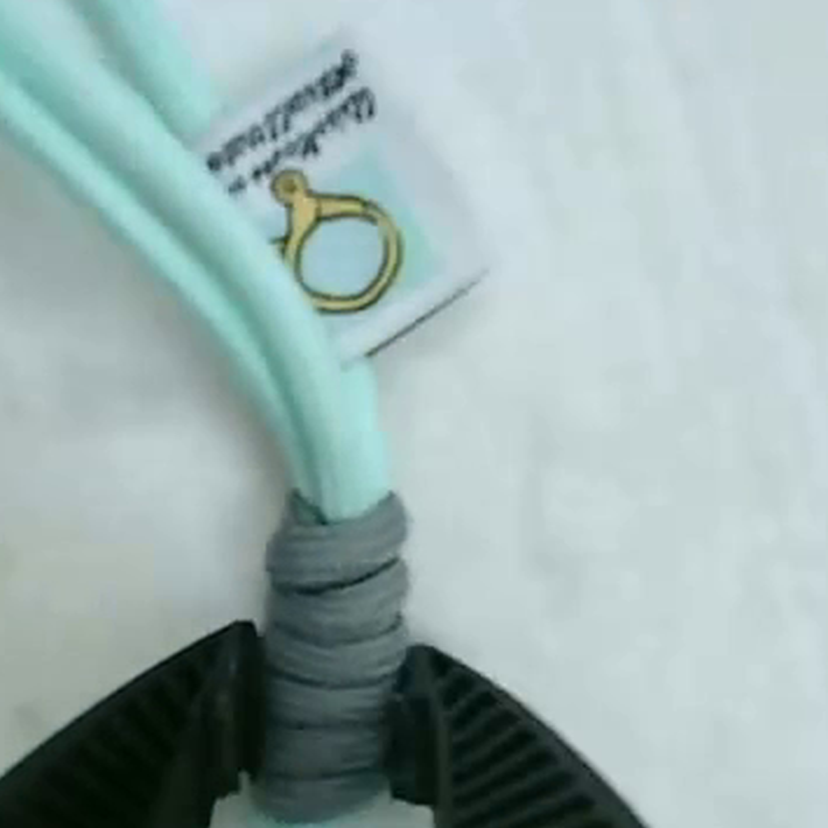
[request] Tell me if the gold clasp is wider than 1.1 inches. Return a boolean.
[reply] false
[request] What size is the gold clasp along its longest edge in inches? Number only.
[reply] 0.7
[request] the depth at the gold clasp in inches? Number only.
[reply] 5.1
